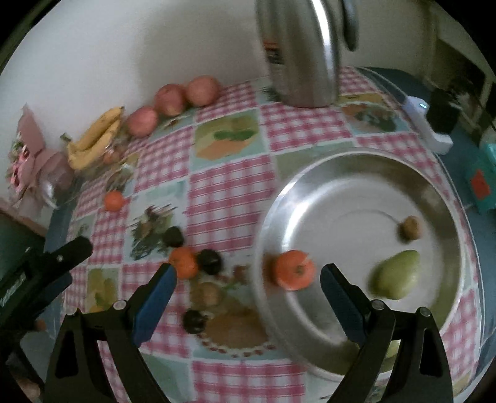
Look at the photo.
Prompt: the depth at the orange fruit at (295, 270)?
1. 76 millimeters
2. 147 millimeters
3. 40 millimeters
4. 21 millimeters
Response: 2. 147 millimeters

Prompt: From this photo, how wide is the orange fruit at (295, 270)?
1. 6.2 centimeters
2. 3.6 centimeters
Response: 2. 3.6 centimeters

